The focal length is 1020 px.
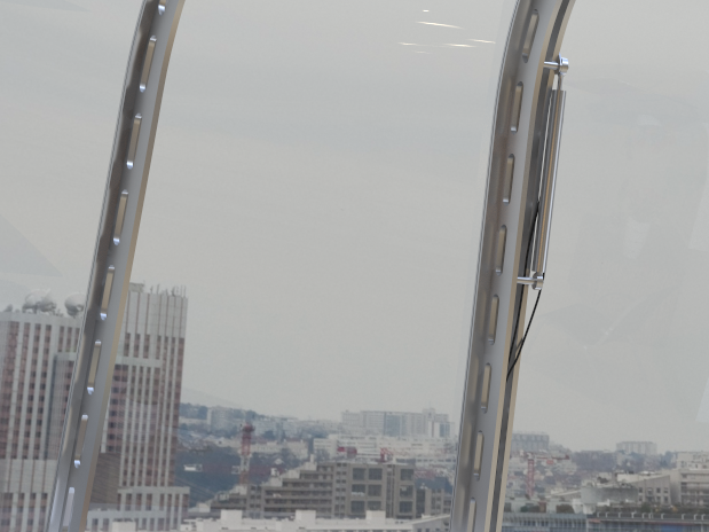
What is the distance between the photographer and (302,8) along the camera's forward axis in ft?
13.4

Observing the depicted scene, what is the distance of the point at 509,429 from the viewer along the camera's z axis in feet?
13.9

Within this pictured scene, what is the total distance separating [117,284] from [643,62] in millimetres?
2381

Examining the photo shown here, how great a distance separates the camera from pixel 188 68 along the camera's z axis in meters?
4.12

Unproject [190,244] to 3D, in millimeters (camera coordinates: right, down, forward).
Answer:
(-660, -85, 4185)

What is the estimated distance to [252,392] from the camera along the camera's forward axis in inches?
169

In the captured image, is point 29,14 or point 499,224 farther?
point 499,224

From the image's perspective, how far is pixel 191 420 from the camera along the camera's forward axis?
14.0ft

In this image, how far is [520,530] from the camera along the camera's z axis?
4.53 metres

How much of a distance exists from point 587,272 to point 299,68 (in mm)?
1531

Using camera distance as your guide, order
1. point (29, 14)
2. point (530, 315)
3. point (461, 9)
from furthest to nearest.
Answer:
1. point (530, 315)
2. point (461, 9)
3. point (29, 14)

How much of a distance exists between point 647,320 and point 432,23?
164cm

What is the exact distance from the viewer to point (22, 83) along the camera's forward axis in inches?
150

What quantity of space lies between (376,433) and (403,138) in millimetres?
1272

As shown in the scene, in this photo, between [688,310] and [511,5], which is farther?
[688,310]

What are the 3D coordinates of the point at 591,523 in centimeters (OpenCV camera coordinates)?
(109, 119, 458)

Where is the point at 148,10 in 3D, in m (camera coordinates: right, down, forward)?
(-0.78, -0.97, 4.00)

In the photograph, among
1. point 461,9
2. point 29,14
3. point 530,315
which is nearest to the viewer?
point 29,14

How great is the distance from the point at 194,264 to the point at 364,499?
125 centimetres

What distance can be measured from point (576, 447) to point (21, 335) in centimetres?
241

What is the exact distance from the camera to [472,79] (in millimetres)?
4283

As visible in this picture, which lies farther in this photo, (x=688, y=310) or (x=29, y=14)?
(x=688, y=310)

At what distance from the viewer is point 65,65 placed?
154 inches
